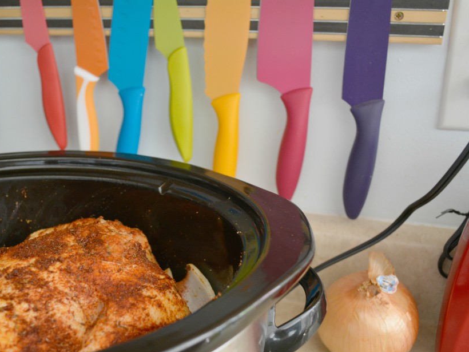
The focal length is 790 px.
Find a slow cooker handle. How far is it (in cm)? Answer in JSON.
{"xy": [295, 325], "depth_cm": 55.6}
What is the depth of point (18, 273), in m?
0.58
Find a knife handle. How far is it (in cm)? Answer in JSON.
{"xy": [362, 155], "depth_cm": 77.1}
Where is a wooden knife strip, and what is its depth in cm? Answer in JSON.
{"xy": [199, 15], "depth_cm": 79.2}
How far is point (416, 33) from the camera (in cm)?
73.8
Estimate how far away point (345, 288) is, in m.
0.77
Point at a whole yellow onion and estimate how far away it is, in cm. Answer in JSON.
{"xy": [370, 317], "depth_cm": 73.4}
